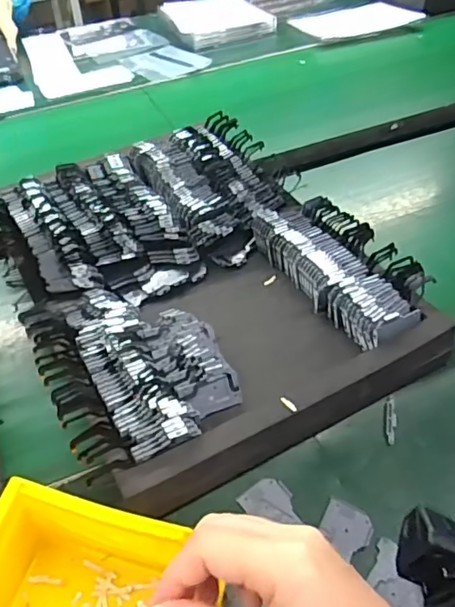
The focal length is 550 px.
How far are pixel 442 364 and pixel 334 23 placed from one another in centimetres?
73.8

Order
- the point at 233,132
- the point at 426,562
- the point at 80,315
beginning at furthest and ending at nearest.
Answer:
the point at 233,132
the point at 80,315
the point at 426,562

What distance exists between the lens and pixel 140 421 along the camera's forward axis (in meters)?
0.376

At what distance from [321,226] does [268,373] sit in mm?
166

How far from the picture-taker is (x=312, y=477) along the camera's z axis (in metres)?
0.398

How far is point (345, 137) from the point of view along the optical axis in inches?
27.54

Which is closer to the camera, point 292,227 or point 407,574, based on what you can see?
point 407,574

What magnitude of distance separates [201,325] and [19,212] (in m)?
0.247

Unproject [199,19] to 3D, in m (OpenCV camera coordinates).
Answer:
(-0.050, -0.493, 0.951)

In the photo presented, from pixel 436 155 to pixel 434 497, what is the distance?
426mm

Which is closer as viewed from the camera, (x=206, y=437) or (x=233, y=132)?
(x=206, y=437)

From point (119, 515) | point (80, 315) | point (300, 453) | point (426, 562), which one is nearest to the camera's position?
point (426, 562)

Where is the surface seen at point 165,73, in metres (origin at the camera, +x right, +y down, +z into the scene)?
(-0.099, -0.363, 0.861)

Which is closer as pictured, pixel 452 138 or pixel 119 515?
pixel 119 515

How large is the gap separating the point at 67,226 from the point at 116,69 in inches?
18.62

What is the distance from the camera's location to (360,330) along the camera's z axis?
1.441 ft

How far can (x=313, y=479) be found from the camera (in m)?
0.396

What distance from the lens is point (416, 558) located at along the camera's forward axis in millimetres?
269

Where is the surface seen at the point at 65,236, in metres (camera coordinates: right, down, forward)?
(-0.159, -0.066, 0.529)

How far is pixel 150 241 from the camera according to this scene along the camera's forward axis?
53.4cm

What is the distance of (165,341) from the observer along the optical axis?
43.8 cm

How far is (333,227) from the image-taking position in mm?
522

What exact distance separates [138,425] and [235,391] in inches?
3.18
